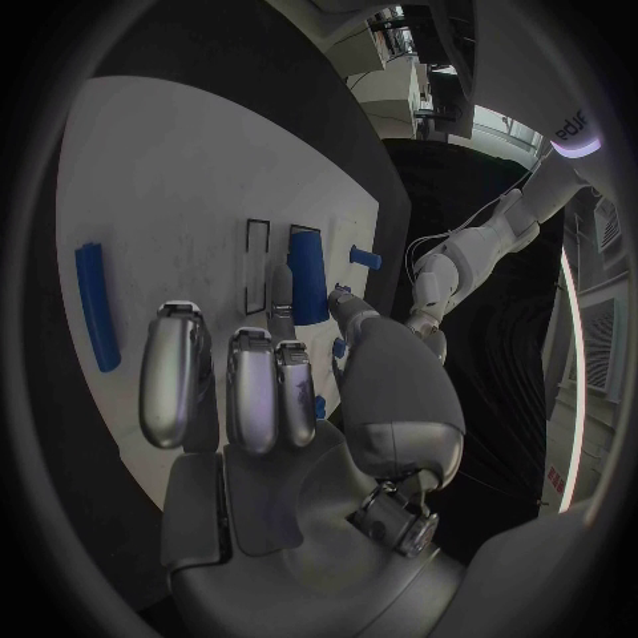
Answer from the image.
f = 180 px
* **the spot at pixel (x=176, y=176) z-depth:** 7 centimetres.
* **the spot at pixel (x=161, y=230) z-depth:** 7 centimetres.
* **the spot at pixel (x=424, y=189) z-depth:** 97 centimetres.
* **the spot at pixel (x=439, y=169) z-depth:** 90 centimetres.
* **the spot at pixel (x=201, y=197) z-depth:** 8 centimetres.
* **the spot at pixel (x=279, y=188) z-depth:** 13 centimetres.
